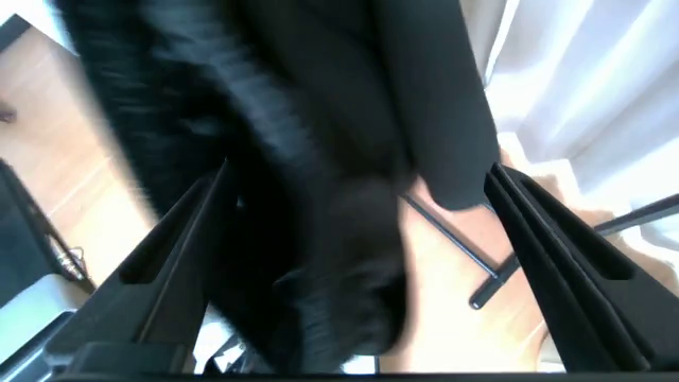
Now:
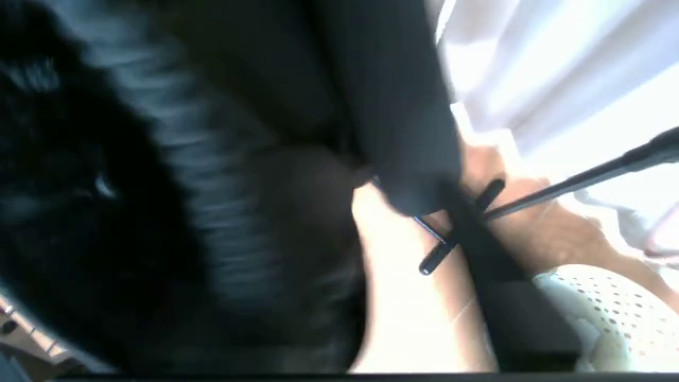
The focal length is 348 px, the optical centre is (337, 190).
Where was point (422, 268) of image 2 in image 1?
[472, 302]
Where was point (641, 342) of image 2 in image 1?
out of view
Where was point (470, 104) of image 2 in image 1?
[523, 133]
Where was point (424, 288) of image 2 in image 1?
[475, 323]
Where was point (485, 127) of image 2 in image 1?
[540, 158]
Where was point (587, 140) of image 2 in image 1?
[656, 171]
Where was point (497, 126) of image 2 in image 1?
[553, 156]
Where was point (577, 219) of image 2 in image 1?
[647, 259]
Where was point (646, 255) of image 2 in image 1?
out of view
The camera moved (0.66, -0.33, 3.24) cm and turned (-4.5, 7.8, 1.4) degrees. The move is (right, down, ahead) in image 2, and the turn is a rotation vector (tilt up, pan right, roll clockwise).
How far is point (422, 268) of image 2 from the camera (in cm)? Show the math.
In image 1: (472, 302)
Lens distortion: small
Corrected for the turn = (472, 302) rotated by (4.5, -7.8, -1.4) degrees = (420, 266)
Disparity in x = 420 - 422 = -2 px, too small to triangulate
Depth by eye ≈ 111.5 cm
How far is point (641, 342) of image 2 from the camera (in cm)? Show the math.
In image 1: out of view, so can't triangulate
Depth by eye ≈ 86.7 cm
